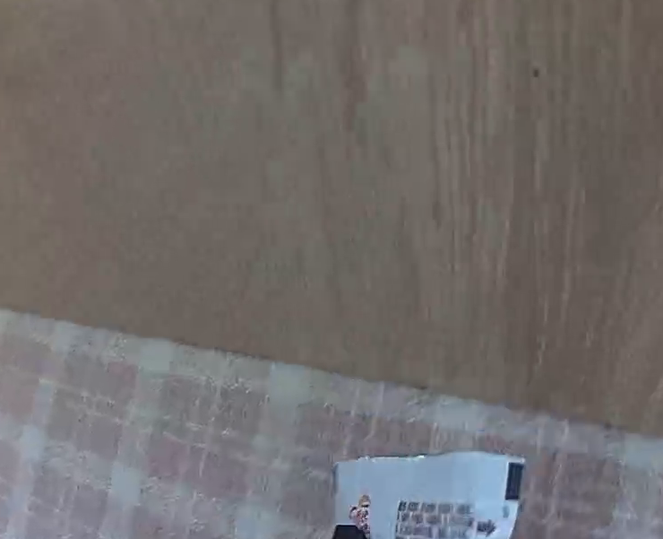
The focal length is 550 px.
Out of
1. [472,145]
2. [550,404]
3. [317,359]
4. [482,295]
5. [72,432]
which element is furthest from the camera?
[72,432]

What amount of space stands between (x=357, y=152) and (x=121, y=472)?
0.12m

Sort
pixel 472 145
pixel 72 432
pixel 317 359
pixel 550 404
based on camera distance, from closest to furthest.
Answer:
pixel 472 145 < pixel 550 404 < pixel 317 359 < pixel 72 432

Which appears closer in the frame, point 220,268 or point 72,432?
point 220,268

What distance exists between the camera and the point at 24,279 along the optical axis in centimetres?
16.6

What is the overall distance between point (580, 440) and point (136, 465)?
0.12 metres

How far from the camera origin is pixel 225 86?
0.255ft

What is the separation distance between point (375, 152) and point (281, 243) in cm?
3.2

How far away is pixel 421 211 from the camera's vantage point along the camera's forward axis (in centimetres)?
8.4

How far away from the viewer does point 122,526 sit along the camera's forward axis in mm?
141

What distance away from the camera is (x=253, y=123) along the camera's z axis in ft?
0.27

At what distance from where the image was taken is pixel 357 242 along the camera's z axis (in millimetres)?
96

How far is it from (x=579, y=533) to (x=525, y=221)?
0.251 feet

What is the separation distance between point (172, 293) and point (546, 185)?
0.10 metres

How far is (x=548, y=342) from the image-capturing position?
3.83 inches

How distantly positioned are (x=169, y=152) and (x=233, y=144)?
0.01 m

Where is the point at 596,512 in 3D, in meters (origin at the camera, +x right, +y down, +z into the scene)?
(0.060, 0.053, 0.106)

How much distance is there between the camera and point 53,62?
8.3 cm

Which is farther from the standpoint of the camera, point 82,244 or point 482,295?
point 82,244

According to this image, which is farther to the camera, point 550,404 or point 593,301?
point 550,404

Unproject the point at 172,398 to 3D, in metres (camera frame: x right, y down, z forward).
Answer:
(-0.047, 0.036, 0.154)

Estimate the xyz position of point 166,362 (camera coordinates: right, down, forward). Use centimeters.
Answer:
(-5.0, 2.6, 16.1)

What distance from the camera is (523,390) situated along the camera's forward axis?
115 millimetres
